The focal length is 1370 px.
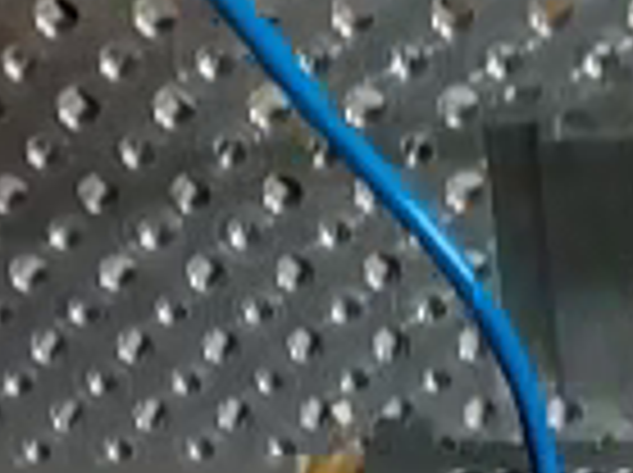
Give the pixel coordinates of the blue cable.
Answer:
(284, 70)

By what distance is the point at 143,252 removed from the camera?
0.32m

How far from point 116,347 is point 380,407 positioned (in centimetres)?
6.3

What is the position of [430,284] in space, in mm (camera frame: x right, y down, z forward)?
(26, 11, 315)

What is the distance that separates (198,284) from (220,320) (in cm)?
1.1

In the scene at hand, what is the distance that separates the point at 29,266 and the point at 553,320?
0.17m

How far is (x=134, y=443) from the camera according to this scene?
0.35 meters

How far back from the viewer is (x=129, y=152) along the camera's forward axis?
0.31 metres

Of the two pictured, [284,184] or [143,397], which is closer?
[284,184]

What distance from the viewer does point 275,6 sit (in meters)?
0.29

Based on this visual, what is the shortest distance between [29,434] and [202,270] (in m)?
0.07

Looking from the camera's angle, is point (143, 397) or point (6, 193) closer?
point (6, 193)

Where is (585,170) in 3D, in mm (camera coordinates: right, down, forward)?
(33, -8, 169)

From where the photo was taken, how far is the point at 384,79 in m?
0.29

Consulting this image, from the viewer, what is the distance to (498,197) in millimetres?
181

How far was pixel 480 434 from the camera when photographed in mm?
333

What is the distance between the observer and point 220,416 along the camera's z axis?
1.131ft
